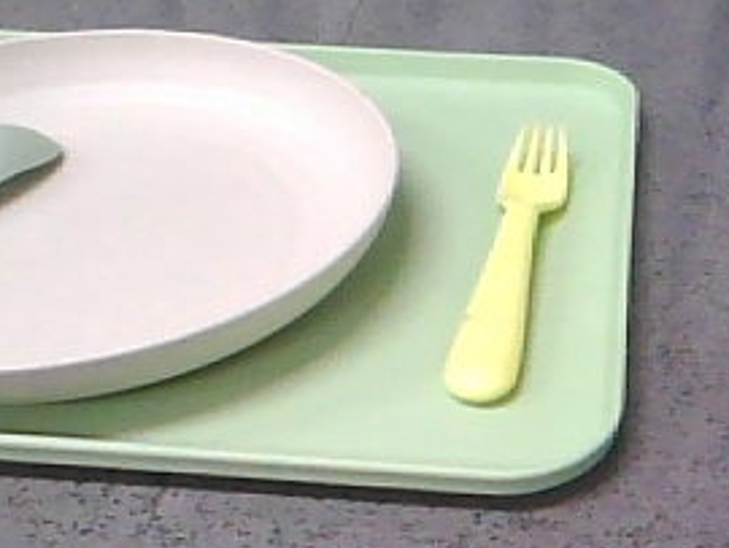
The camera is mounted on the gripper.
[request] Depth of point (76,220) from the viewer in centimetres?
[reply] 49.0
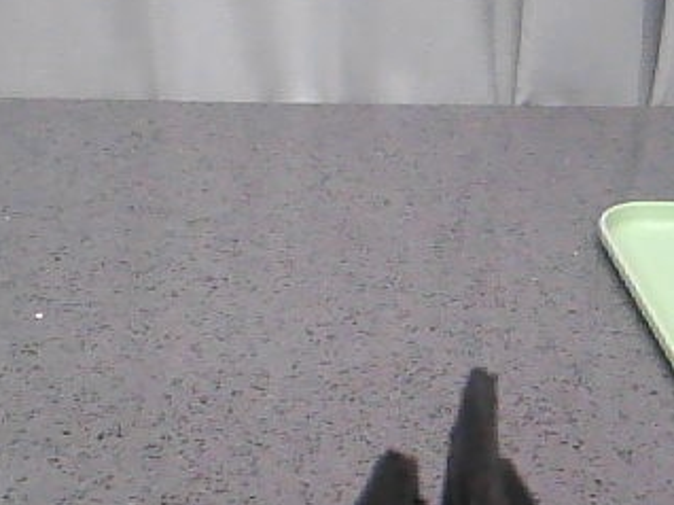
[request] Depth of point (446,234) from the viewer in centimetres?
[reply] 59.1
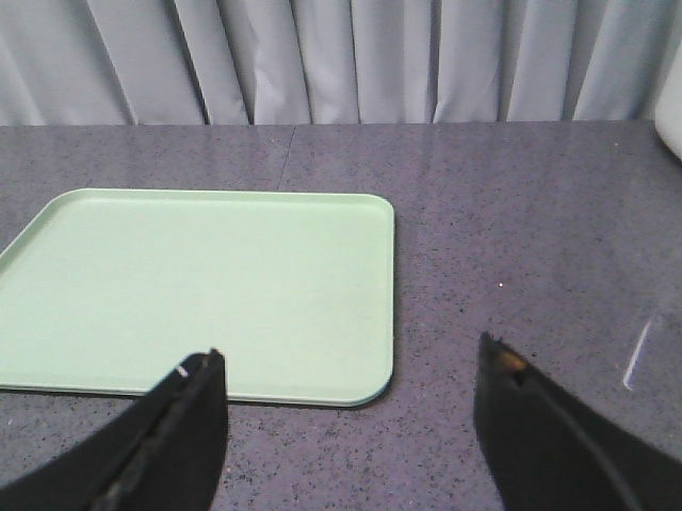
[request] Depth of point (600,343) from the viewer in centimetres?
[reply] 41.3
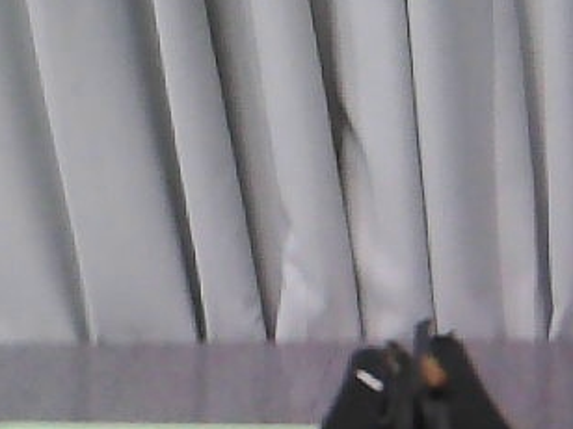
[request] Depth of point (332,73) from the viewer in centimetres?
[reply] 81.5
